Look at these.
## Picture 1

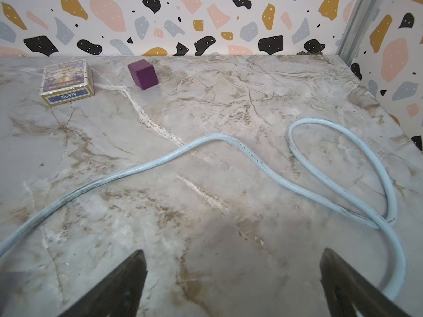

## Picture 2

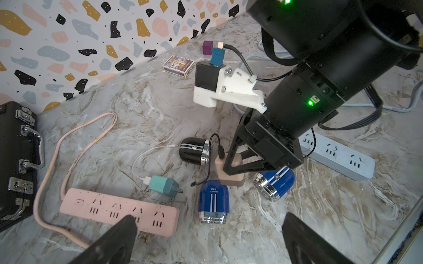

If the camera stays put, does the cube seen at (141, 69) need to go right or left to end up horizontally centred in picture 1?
right
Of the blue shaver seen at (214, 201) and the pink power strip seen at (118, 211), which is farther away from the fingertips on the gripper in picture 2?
the pink power strip
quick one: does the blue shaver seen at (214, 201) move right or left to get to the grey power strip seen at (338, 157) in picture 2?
right
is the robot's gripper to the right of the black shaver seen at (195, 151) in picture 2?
yes
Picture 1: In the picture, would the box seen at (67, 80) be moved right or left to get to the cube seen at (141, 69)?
right
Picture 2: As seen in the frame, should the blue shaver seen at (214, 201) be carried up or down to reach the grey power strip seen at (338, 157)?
up
